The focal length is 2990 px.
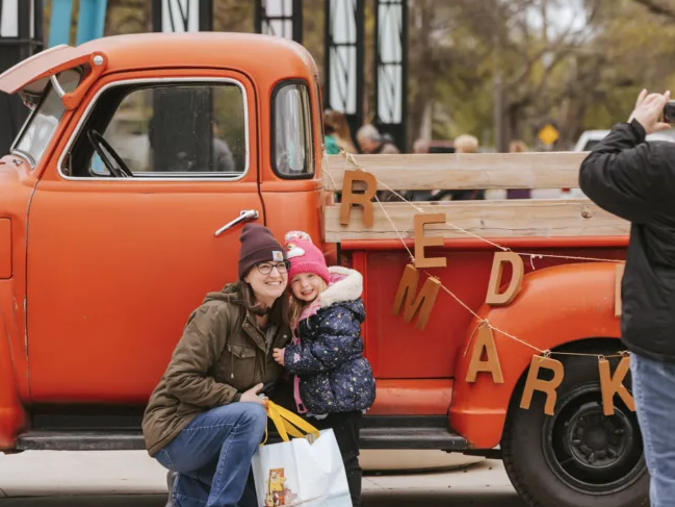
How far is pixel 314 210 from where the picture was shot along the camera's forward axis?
13.3 metres

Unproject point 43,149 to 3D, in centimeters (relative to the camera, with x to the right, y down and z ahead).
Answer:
(-131, -46, 1333)

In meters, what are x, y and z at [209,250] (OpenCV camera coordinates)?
(-0.56, -0.01, 13.03)

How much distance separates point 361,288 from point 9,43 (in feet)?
32.3

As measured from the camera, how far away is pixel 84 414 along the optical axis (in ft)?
44.2

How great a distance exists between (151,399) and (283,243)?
904 mm

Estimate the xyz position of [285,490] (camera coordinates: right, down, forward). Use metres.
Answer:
(-0.22, 1.01, 12.74)

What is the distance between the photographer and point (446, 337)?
13200 millimetres

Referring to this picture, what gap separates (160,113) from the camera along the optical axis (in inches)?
531

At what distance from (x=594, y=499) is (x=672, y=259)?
12.0 ft

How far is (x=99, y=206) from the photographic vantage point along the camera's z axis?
13051mm

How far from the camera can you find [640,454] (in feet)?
42.6

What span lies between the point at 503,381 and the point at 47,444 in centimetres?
199

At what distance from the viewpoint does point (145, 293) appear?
42.8 ft

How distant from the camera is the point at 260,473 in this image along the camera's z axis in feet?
41.9

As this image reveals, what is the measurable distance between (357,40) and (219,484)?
33.5m

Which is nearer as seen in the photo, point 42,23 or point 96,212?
point 96,212

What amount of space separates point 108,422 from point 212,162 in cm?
126

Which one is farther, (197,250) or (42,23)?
(42,23)

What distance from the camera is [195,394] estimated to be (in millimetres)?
12534
